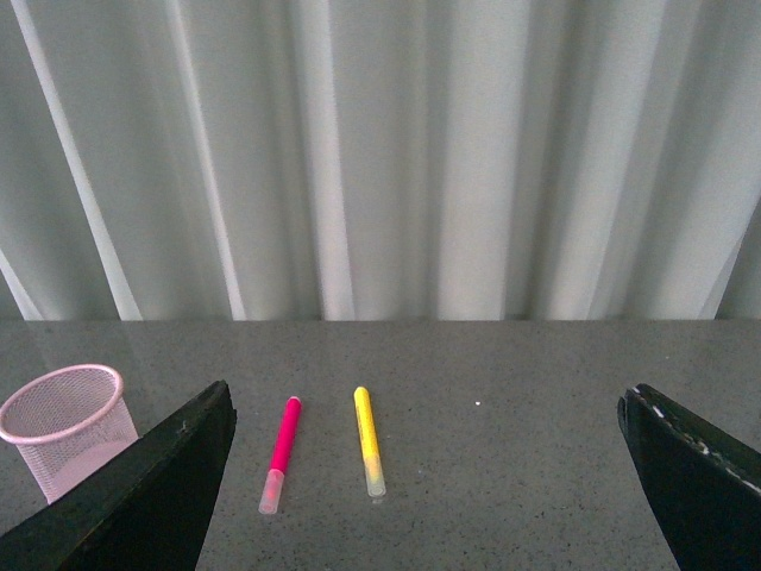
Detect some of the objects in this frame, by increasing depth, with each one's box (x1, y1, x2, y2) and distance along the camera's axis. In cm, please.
pink mesh cup: [0, 364, 138, 503]; 41.2 cm
pink marker: [259, 396, 301, 514]; 43.1 cm
yellow marker: [354, 387, 385, 497]; 43.9 cm
gray curtain: [0, 0, 761, 320]; 55.9 cm

